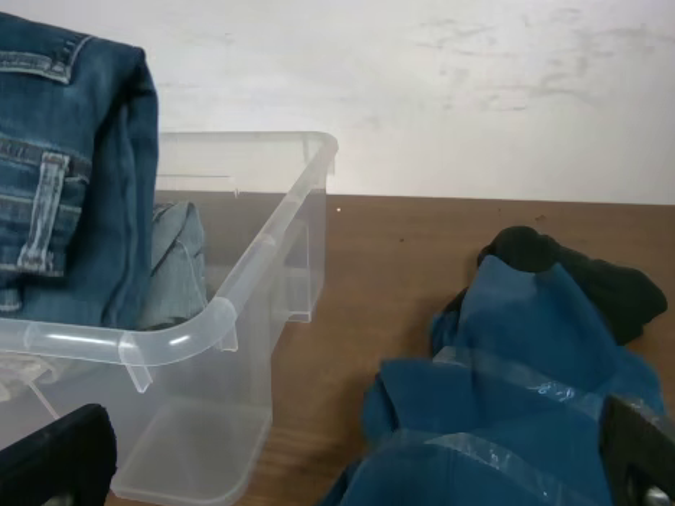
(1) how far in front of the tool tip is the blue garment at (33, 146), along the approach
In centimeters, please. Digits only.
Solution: 19.1
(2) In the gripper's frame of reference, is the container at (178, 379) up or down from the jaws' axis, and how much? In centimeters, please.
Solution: 6.0 down
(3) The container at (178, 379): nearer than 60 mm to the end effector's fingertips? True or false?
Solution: false
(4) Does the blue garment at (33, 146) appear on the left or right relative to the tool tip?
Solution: left
